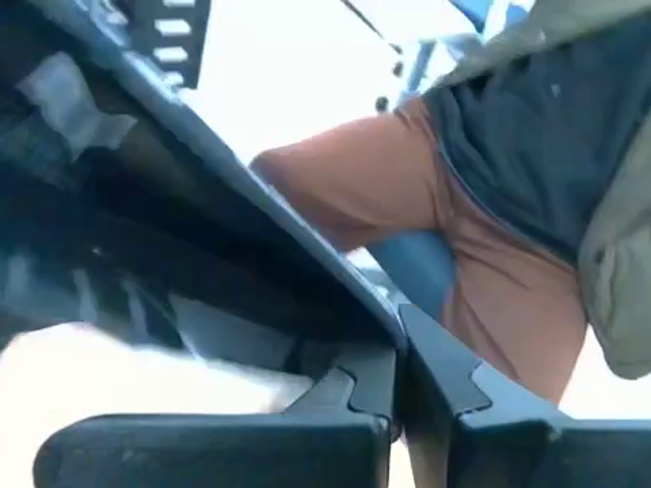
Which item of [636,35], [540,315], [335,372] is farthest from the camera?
[540,315]

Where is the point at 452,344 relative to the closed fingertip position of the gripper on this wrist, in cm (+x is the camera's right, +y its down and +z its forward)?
(0.5, -0.2, -3.0)

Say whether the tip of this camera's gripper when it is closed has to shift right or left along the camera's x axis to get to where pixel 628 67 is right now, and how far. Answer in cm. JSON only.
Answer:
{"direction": "right", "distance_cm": 37.8}

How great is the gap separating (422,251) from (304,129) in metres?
1.074

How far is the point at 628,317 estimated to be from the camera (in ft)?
2.111

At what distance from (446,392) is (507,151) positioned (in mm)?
654

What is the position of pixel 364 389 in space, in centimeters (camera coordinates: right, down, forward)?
(0.6, 2.1, 6.3)

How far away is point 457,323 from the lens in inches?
27.70

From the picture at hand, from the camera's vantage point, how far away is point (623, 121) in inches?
21.86

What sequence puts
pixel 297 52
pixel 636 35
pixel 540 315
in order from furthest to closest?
pixel 297 52, pixel 540 315, pixel 636 35

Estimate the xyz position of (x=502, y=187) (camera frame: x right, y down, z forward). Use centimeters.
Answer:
(27.0, -8.6, 65.0)

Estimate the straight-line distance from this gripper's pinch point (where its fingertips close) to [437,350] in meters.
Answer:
0.032

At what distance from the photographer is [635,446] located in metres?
0.032

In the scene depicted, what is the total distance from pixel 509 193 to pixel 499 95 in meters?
0.148

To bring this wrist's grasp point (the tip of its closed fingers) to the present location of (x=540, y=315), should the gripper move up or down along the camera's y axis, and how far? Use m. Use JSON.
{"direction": "down", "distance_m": 0.093}

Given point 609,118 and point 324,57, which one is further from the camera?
point 324,57

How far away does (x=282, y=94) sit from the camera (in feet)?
5.841

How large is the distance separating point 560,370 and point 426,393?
72.2cm

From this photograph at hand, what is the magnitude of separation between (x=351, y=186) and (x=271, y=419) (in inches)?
27.70

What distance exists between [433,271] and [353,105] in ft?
4.460

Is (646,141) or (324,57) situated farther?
(324,57)

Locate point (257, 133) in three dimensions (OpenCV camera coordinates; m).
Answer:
(-0.239, -0.391, 1.582)

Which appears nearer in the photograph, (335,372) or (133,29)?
(335,372)

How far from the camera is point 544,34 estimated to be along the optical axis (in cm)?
58.3

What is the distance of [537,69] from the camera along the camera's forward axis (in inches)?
23.69

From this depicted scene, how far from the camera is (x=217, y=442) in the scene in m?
0.035

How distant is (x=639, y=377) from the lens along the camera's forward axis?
0.679 metres
